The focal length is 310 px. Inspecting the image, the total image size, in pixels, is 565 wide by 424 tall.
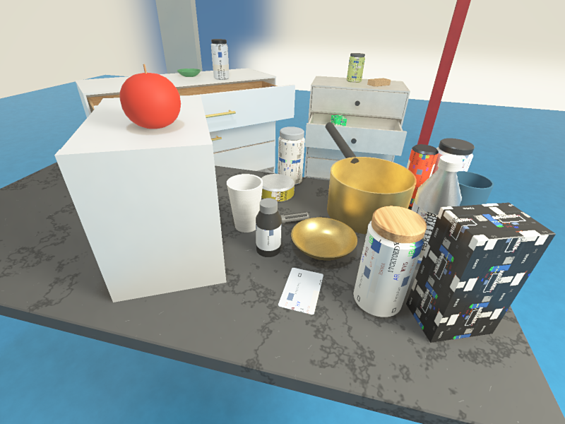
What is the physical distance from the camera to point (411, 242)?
37.0 cm

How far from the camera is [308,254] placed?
0.517 meters

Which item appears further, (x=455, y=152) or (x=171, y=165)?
(x=455, y=152)

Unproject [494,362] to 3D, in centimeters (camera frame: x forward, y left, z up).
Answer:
(39.2, -26.8, -19.1)

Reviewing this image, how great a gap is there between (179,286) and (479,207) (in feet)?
1.396

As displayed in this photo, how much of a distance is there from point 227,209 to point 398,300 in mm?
397

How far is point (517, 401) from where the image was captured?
35.3 centimetres

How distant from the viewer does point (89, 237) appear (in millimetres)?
390

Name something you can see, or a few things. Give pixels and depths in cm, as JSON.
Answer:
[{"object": "can", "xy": [277, 187], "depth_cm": 69.3}, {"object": "card", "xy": [301, 291], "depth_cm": 48.2}, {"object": "screwdriver", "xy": [294, 218], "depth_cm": 62.8}, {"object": "bowl", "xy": [324, 238], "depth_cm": 59.2}]

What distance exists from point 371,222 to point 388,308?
0.128 metres

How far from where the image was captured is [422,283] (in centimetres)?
42.1

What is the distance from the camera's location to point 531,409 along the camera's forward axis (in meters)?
0.346

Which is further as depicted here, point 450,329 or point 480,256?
point 450,329

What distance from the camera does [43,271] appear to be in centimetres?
50.3

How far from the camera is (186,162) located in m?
0.373

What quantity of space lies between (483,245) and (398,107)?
1.526 meters

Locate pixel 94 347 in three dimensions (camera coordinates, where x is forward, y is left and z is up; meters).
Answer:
(1.109, 0.674, -0.486)

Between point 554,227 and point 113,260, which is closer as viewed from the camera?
point 113,260
